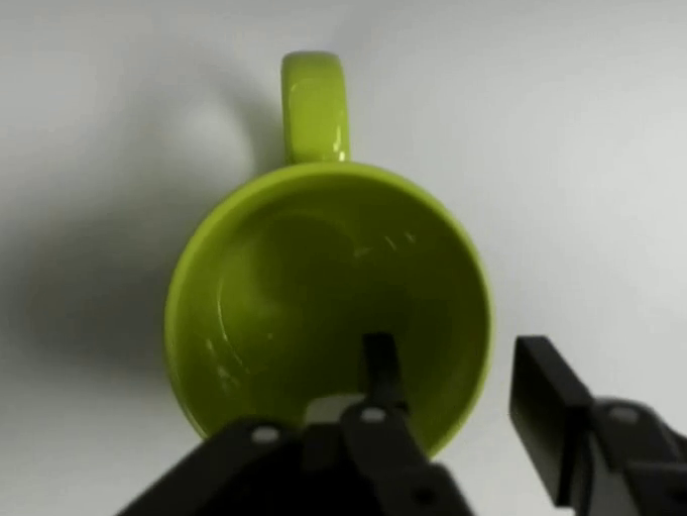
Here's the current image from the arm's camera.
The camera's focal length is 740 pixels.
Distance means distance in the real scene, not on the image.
Euclidean point [5, 416]–point [21, 70]: 12.8 cm
depth reading for point [588, 416]: 13.0 cm
point [78, 129] distance to camera: 27.2 cm
